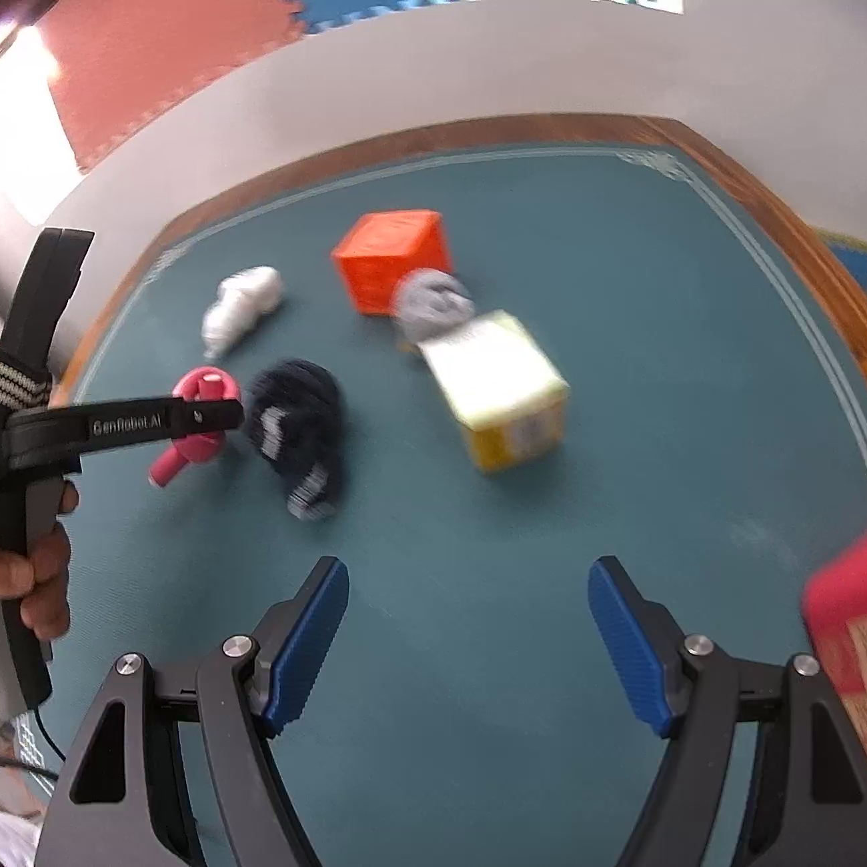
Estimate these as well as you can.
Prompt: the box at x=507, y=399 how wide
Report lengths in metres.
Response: 0.047 metres

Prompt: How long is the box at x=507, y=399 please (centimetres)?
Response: 7.1 centimetres

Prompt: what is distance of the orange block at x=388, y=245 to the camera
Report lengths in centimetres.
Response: 22.4 centimetres

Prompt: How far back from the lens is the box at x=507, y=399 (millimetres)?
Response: 163 millimetres

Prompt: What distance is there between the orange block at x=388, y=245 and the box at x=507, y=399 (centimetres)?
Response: 13.8 centimetres

